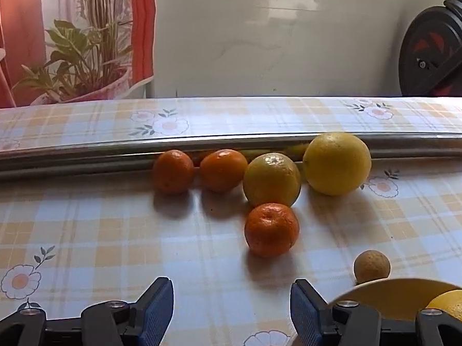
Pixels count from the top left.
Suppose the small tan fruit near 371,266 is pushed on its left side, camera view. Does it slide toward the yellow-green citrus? No
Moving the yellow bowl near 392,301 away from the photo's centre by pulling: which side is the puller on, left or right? Right
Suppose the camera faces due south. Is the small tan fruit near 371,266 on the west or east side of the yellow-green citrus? West
